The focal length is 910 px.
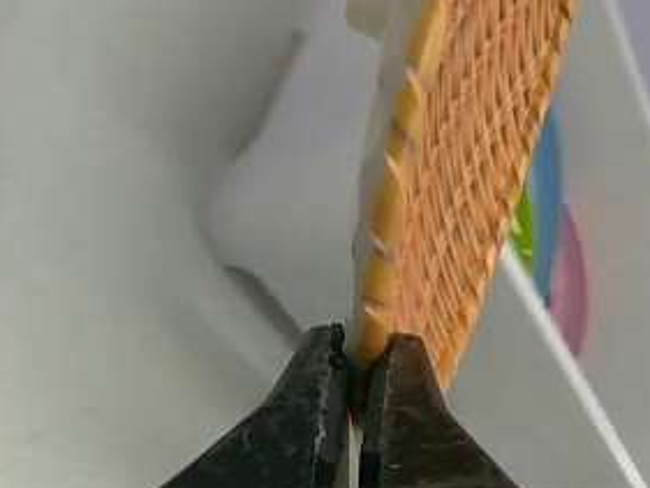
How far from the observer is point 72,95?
0.413 meters

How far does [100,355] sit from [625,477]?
284 millimetres

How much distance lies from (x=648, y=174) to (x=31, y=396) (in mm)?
473

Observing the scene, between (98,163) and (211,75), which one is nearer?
(98,163)

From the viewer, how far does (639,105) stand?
619mm

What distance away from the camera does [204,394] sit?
459mm

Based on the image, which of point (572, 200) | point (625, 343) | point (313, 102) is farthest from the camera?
point (572, 200)

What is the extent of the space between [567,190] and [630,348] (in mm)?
130

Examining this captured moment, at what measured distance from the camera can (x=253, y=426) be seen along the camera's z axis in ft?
0.333

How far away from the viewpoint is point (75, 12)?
421mm

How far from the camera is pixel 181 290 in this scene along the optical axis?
0.455 metres

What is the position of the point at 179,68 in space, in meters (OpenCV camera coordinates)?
(-0.074, -0.090, 0.475)

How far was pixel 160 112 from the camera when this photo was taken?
18.11 inches

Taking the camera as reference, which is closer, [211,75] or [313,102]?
[313,102]

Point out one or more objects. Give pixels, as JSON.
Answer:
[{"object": "orange woven-look plate", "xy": [503, 33]}]

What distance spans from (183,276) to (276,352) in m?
0.082

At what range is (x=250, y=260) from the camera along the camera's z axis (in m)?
0.461

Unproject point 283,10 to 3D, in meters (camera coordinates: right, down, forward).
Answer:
(-0.025, -0.144, 0.563)
